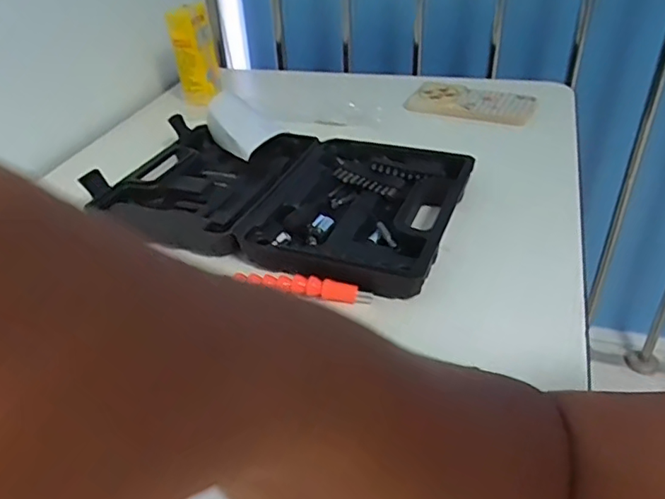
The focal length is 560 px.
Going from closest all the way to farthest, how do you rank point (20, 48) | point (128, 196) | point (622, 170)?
point (128, 196) → point (622, 170) → point (20, 48)

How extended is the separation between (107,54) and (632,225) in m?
1.220

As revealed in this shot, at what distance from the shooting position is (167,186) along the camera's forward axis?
58.6 centimetres

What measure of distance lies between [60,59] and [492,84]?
1.064 meters

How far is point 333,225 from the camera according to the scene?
1.688 ft

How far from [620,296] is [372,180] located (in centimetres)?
90.8

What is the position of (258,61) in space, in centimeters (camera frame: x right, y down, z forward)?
(-14.9, -37.4, 110.3)

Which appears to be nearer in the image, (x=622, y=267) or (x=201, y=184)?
(x=201, y=184)

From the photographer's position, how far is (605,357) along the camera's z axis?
1.251 meters

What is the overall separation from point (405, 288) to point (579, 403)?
0.197 metres

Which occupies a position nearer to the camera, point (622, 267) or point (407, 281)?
point (407, 281)

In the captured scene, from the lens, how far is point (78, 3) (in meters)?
1.232

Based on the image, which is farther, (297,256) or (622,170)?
(622,170)

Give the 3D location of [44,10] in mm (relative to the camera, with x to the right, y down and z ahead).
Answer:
(-658, -545, 1249)

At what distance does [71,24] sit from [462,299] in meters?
1.070

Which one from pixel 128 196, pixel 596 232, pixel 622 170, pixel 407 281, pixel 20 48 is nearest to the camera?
pixel 407 281

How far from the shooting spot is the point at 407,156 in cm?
59.4

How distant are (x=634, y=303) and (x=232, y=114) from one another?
3.296 ft

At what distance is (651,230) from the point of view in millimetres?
1123

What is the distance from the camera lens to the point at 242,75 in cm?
102.9

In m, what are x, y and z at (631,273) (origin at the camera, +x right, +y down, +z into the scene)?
(0.630, 0.051, 1.195)

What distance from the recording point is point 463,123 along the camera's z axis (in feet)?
2.487

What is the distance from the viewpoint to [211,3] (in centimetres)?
99.7
